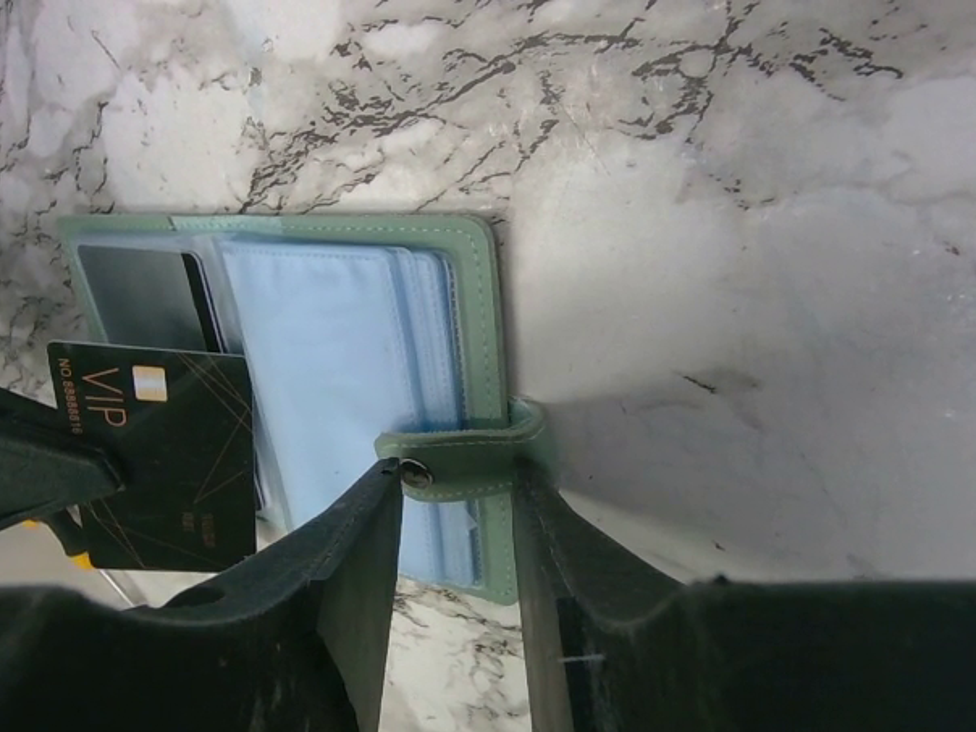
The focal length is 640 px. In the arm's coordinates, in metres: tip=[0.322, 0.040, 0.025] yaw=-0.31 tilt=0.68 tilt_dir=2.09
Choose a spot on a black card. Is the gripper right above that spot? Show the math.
Black card: at (160, 461)
Where the gripper would land: (458, 472)
Gap right in the image ≈ -0.099 m
Gap up in the image ≈ -0.017 m
Image right, in the arm's axes = (cos(yaw), sin(yaw)) = (cos(-0.31), sin(-0.31)) = (0.952, -0.305)
Image up, in the arm's axes = (-sin(yaw), cos(yaw)) = (0.305, 0.952)
Move = gap right * image right + gap up * image up = -0.099 * (0.952, -0.305) + (-0.017) * (0.305, 0.952) = (-0.099, 0.014) m
New position = tip + move = (0.322, 0.040) + (-0.099, 0.014) = (0.223, 0.054) m
Distance to move = sqrt((-0.099)^2 + 0.014^2) = 0.100 m
Lined up (within 0.02 m)? 0.100 >= 0.02, so no
